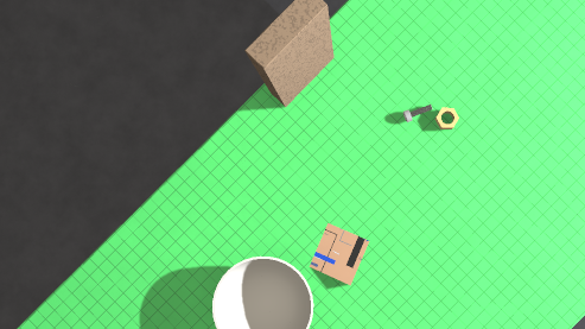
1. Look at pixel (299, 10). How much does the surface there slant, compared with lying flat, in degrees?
0°
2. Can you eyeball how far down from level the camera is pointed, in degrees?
82°
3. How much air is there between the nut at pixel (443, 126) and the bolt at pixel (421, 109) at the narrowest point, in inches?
0.4 inches
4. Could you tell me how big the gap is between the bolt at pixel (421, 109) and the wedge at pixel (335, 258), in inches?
6.3 inches
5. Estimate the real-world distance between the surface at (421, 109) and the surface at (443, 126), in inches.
1.4 inches
